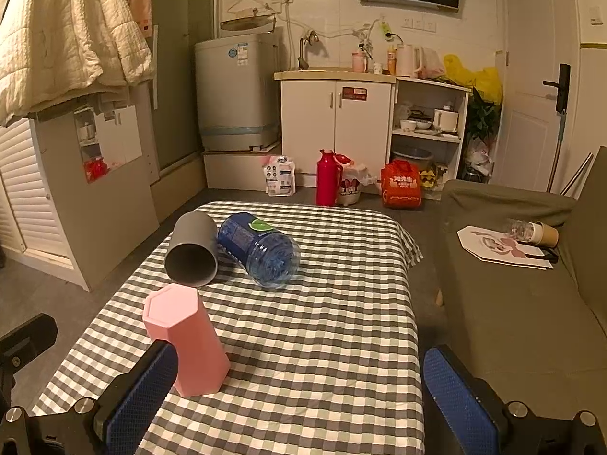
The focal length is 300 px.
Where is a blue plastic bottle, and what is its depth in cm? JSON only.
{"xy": [269, 255], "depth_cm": 35.3}
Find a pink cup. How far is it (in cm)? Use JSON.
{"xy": [176, 316], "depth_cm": 21.1}
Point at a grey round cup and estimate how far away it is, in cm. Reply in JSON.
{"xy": [192, 253], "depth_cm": 42.8}
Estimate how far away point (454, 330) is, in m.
0.675
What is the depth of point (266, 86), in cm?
168.1
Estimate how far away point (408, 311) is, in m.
0.340
